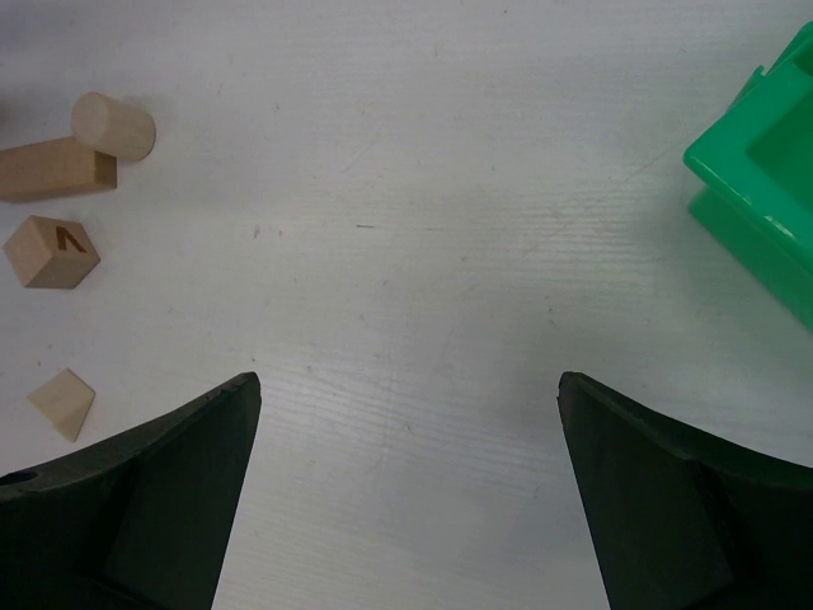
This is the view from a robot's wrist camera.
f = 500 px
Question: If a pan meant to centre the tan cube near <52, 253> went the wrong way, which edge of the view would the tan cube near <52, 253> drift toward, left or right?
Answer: left

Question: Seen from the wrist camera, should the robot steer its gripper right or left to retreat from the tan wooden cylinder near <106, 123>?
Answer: right

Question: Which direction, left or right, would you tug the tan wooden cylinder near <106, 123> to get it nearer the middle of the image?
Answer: right

